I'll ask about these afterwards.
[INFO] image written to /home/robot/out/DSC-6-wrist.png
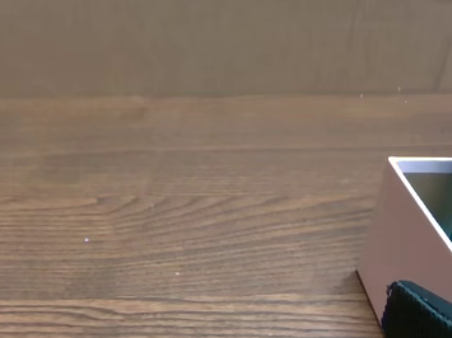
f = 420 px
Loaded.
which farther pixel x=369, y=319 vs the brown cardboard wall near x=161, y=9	brown cardboard wall near x=161, y=9
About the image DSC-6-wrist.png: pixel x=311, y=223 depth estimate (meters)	0.38
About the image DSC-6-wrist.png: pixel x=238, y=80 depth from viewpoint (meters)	0.60
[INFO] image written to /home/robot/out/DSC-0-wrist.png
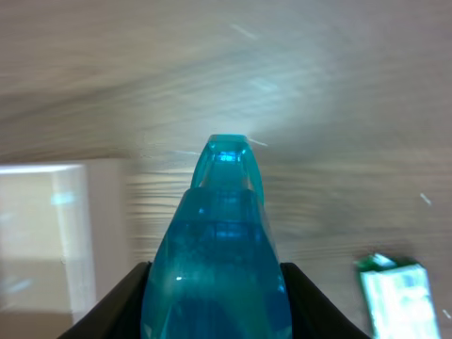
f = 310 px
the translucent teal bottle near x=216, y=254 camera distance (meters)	0.07
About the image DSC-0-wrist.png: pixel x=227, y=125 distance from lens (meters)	0.31
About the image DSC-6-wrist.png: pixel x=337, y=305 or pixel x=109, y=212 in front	pixel x=337, y=305
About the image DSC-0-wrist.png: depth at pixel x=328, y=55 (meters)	0.29
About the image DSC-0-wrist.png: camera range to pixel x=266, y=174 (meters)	0.31
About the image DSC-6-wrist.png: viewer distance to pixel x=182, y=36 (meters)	0.55
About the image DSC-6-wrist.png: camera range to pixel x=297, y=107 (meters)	0.58
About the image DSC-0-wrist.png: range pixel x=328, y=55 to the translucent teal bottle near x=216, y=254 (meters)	0.28
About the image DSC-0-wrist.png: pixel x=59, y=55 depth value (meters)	0.33
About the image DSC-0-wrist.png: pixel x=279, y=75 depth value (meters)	0.30
